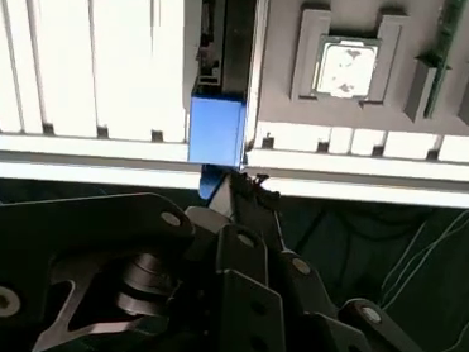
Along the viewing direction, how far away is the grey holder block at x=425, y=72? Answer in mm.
302
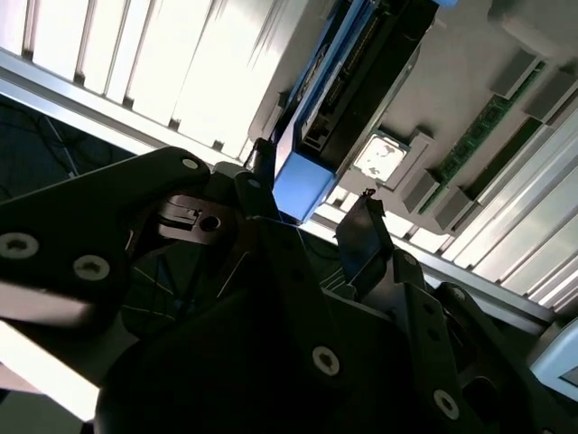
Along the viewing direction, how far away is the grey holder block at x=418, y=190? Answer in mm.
301
